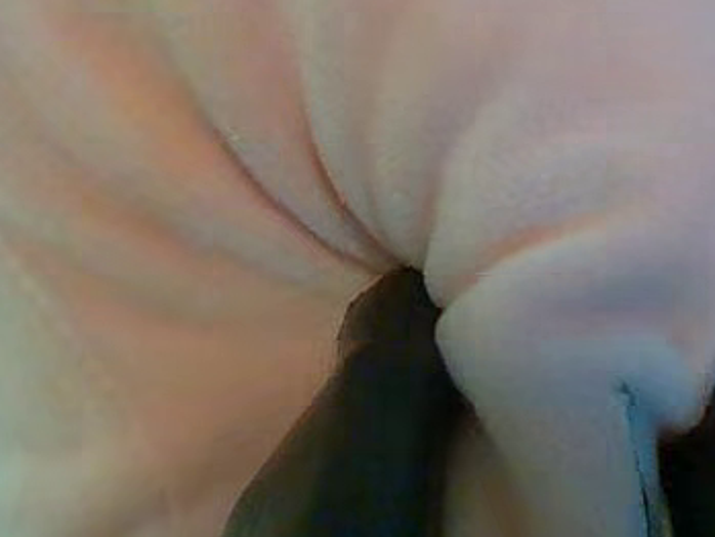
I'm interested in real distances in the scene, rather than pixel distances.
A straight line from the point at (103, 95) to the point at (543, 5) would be 5cm long.
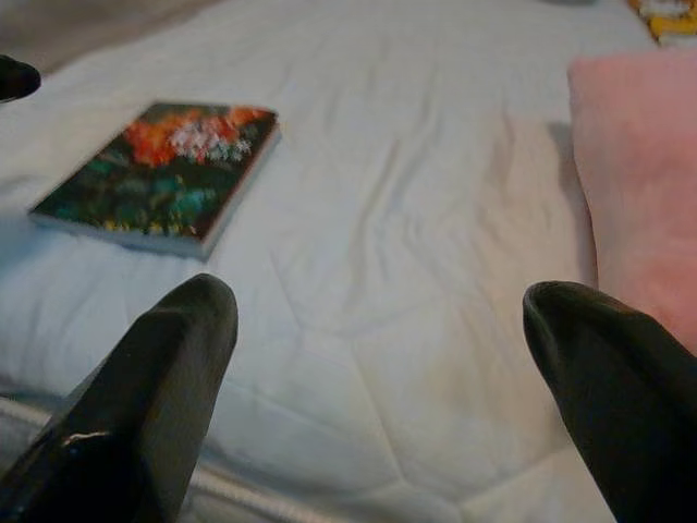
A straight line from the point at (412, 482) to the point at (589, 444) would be 20cm long.
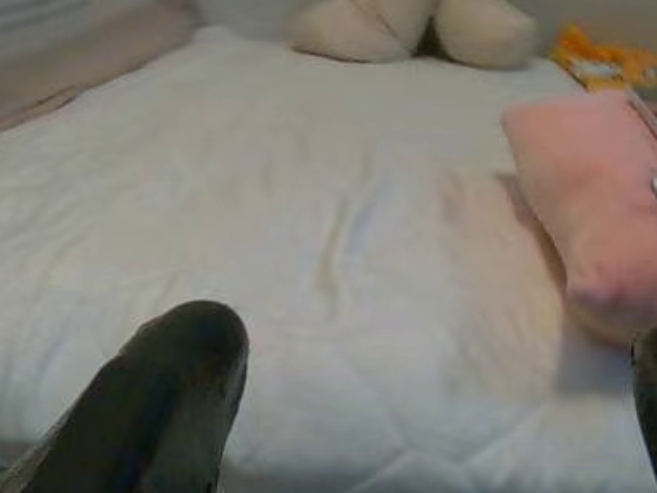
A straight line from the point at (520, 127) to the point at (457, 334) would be 28cm long.
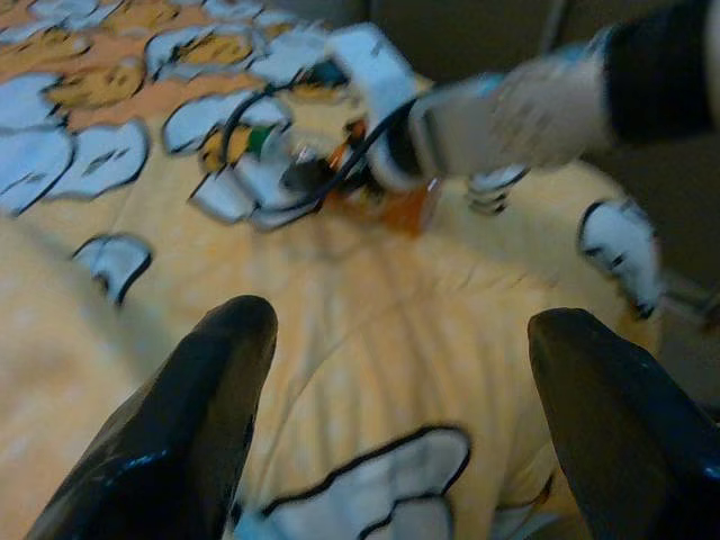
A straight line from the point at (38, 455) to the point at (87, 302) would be 7cm long.
